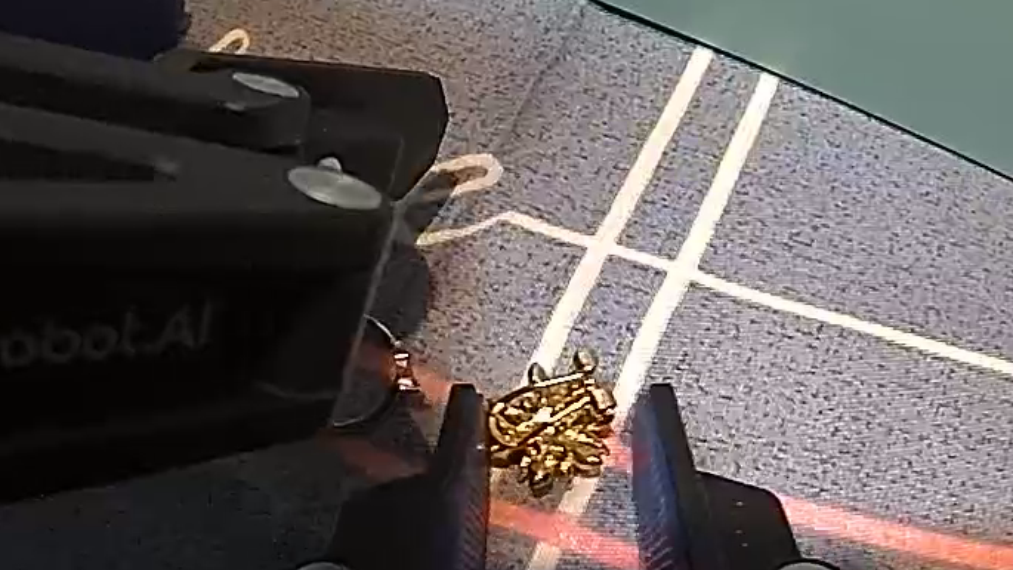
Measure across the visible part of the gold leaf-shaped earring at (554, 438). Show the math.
Actual span ≈ 1.7 cm
Edges: (528, 373), (571, 478)
Span in the image = √((571 − 528)² + (478 − 373)²) = 113 px
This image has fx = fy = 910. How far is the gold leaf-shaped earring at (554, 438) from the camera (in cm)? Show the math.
Depth = focal length × actual span / span in the image = 910 × 1.7 / 113 = 13.7 cm
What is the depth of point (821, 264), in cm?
14.1
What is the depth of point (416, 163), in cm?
12.7
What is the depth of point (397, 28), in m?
0.17
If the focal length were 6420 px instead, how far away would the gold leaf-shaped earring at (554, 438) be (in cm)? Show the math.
Depth = focal length × actual span / span in the image = 6420 × 1.7 / 113 = 96.6 cm
